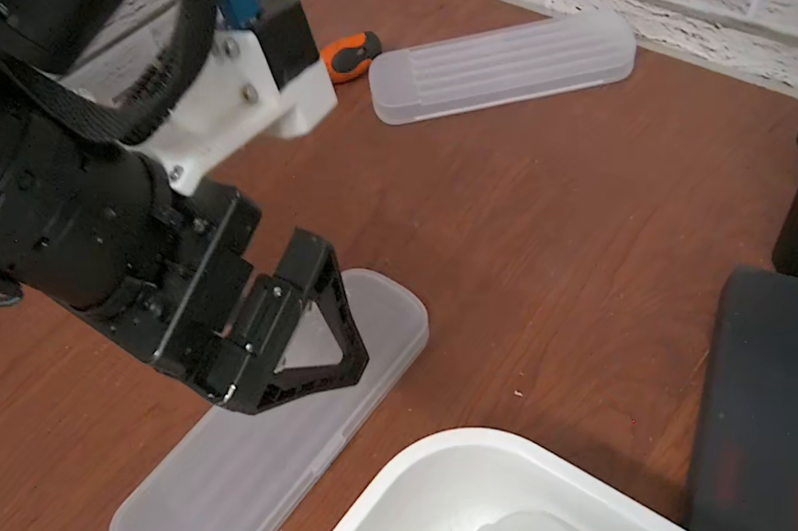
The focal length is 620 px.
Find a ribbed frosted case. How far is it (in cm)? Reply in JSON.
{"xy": [504, 67], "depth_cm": 52.0}
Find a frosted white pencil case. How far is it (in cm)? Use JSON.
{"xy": [264, 448], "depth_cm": 36.2}
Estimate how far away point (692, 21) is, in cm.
52.3
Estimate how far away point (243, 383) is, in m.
0.237
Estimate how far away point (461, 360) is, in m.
0.380
